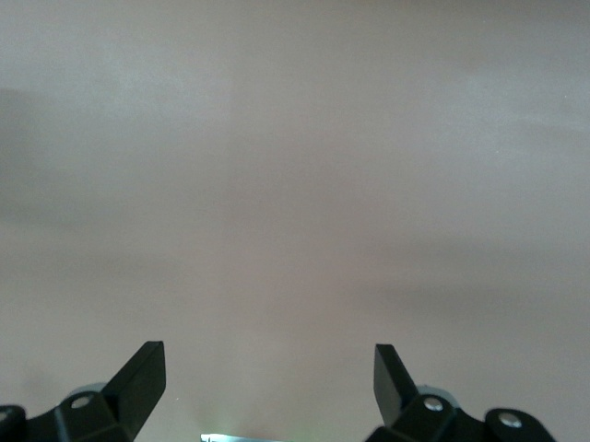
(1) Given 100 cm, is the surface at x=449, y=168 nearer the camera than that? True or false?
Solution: true
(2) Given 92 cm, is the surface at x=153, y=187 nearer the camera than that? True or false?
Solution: true
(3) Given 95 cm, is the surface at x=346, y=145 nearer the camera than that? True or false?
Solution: true
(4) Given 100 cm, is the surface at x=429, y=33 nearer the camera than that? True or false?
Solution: true
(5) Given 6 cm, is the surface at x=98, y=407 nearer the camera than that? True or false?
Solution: false
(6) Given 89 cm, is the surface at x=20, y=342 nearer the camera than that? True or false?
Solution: true
